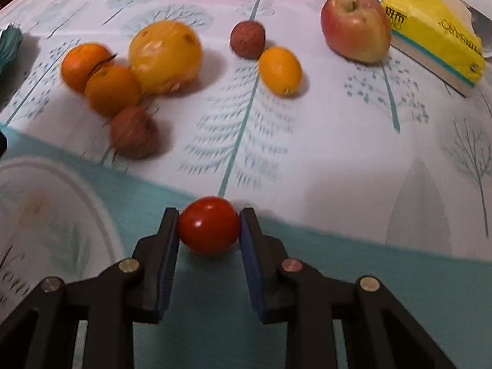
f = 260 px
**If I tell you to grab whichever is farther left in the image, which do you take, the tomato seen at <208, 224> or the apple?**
The tomato

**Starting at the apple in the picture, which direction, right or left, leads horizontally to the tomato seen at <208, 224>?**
Left

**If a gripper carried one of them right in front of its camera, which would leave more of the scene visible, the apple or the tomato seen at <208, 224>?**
The tomato

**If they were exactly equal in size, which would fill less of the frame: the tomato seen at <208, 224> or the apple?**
The apple

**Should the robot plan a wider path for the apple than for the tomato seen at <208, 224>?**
Yes

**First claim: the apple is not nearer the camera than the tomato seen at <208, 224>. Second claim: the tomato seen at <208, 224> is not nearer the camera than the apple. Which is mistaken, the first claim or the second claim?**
The second claim

